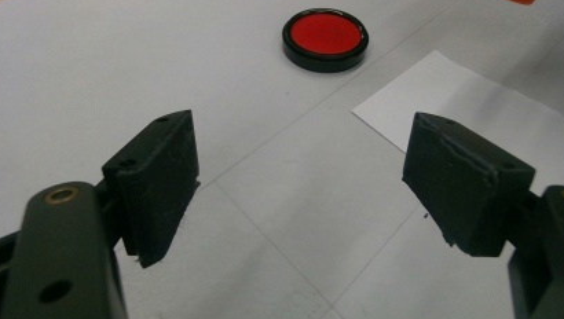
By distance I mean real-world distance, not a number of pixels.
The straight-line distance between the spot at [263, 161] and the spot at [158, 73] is 4.5 inches.
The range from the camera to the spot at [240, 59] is 9.3 inches.
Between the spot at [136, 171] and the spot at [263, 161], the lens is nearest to the spot at [136, 171].
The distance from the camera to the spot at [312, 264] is 5.9 inches.
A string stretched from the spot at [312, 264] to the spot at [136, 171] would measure 4.2 inches.
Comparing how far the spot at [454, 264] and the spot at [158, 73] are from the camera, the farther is the spot at [158, 73].
